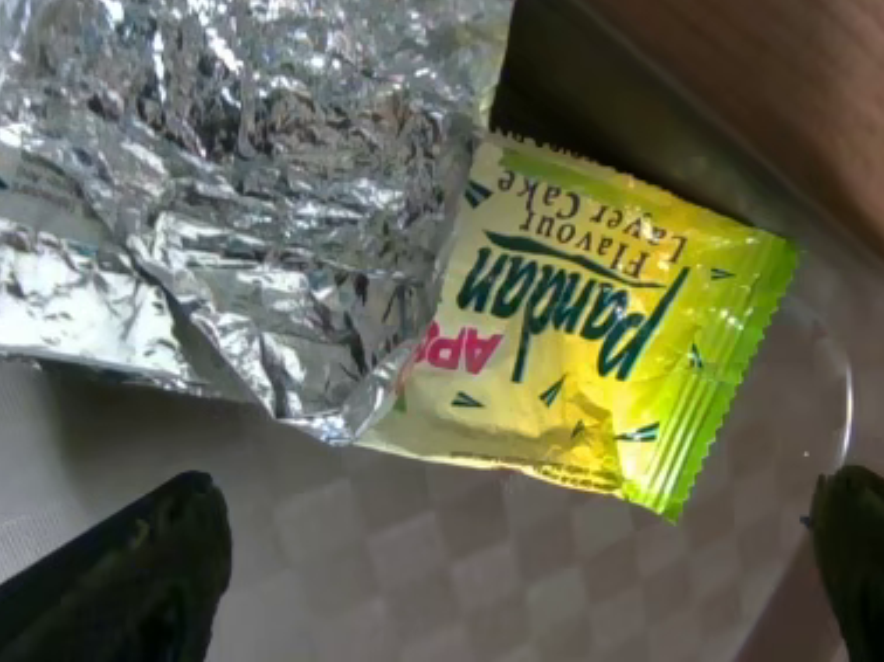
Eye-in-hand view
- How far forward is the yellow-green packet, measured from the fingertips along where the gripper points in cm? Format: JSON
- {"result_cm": 3.6}
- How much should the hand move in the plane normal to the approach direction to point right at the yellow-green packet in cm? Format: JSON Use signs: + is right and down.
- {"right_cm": 1.6, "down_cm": -1.2}
